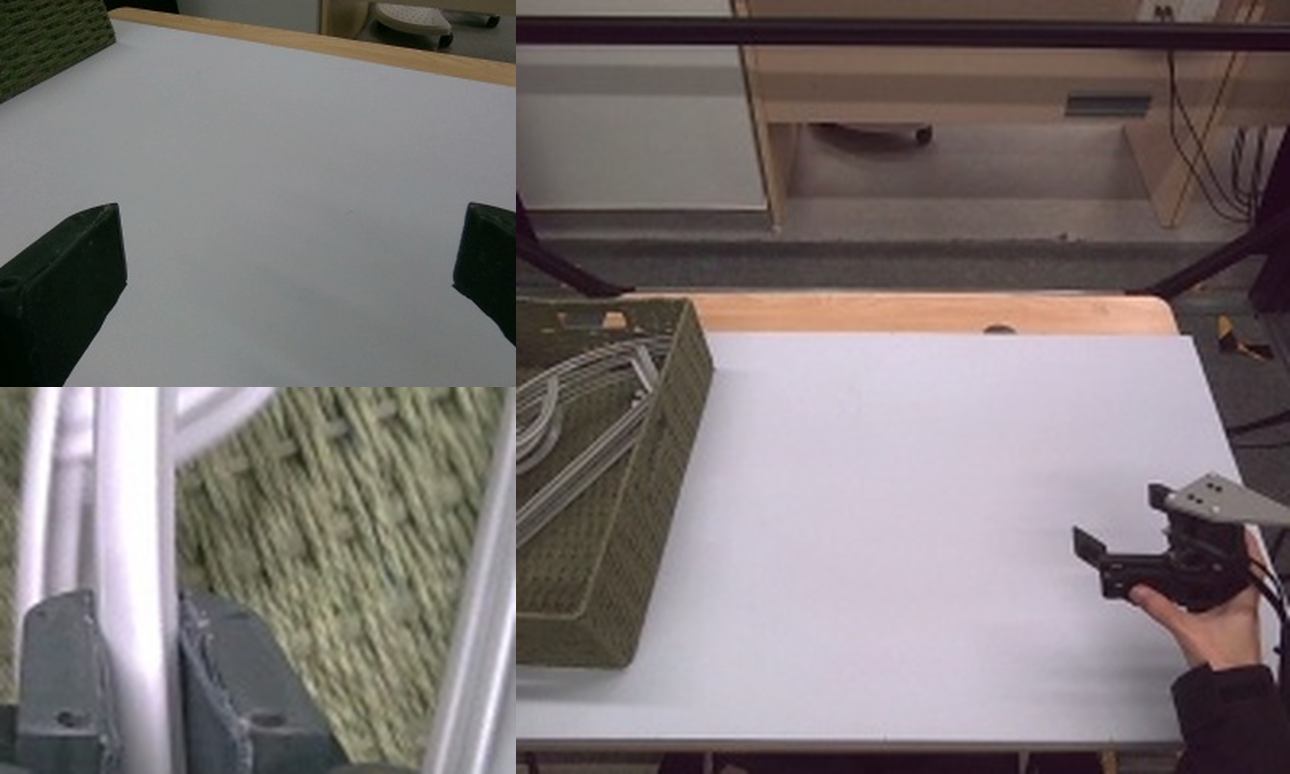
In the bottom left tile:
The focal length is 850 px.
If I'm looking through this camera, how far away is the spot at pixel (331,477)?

21.2 cm

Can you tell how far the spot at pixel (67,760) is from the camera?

7.6 cm

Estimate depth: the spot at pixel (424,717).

19.4 cm

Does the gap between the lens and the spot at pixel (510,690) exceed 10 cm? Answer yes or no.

yes

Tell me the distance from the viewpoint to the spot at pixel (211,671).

9.1 cm

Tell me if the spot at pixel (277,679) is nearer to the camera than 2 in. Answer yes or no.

no

